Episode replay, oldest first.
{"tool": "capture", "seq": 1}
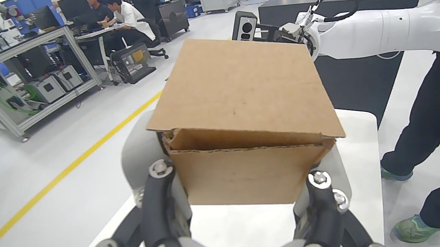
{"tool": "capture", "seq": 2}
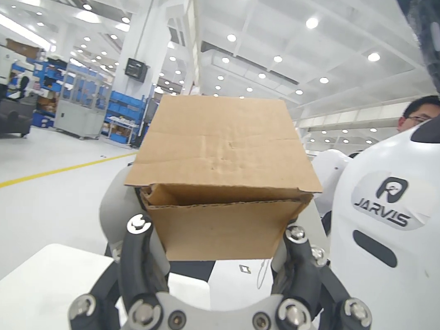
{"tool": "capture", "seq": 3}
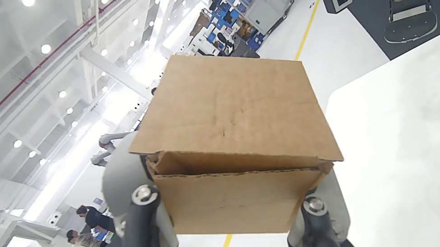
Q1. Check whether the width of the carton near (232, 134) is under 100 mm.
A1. Yes.

